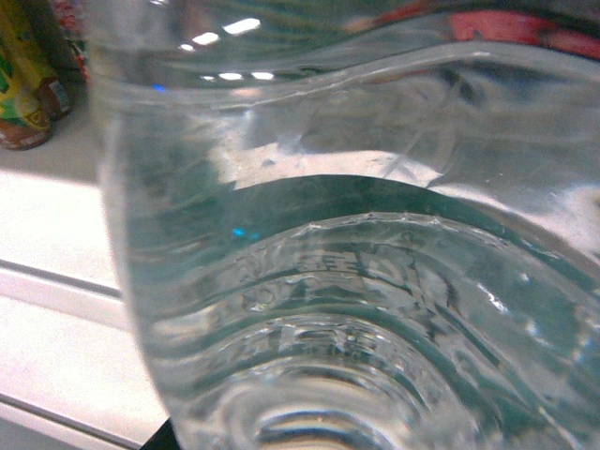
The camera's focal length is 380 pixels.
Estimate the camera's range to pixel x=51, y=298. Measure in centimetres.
31.0 cm
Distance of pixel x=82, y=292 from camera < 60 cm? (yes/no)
yes
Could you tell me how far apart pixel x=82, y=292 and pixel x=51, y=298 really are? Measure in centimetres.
4.0 cm
